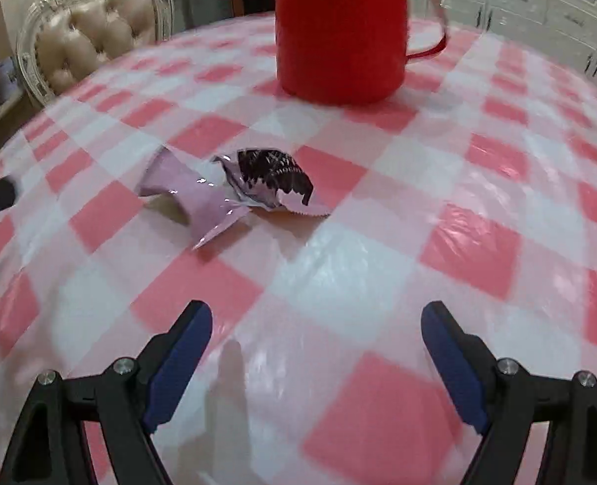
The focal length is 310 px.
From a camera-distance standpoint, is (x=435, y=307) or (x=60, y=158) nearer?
(x=435, y=307)

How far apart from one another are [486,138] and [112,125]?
386mm

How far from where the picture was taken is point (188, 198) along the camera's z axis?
0.522 feet

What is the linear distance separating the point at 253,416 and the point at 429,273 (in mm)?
107

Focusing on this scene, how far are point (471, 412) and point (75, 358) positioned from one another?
178mm

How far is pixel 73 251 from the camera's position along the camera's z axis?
0.17 meters

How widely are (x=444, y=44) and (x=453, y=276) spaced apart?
233mm

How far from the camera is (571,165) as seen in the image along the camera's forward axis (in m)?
0.19

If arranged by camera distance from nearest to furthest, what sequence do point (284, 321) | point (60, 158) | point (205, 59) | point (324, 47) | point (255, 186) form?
point (284, 321), point (255, 186), point (324, 47), point (60, 158), point (205, 59)

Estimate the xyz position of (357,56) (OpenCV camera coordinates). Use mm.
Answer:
(49, -159, 222)

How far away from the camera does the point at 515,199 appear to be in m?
0.17

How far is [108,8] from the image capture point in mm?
594

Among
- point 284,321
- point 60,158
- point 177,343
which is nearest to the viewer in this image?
point 177,343

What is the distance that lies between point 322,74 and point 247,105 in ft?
0.26

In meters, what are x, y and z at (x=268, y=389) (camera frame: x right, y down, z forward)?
(-0.013, 0.061, 0.116)

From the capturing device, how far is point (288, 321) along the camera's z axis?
0.14m

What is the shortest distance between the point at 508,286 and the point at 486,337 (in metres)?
0.03

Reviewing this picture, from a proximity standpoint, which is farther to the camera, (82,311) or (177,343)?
(82,311)

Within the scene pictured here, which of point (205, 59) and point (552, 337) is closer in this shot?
point (552, 337)

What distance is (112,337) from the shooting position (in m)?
0.13

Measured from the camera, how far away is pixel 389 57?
8.99 inches

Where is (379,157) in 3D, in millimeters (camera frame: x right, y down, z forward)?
(58, -60, 206)

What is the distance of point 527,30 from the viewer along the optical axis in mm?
1070
